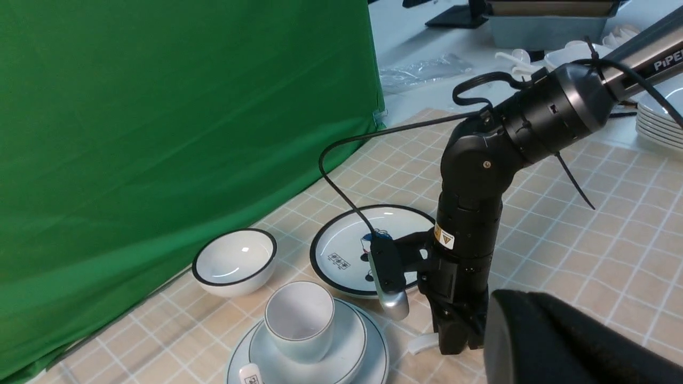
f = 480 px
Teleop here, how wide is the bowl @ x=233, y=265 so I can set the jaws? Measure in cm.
I'd say 10.7 centimetres.

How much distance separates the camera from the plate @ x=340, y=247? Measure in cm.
70.5 centimetres.

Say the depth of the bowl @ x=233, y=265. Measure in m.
It's roughly 0.667 metres from the lens.

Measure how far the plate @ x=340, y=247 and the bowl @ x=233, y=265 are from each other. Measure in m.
Approximately 0.154 metres.

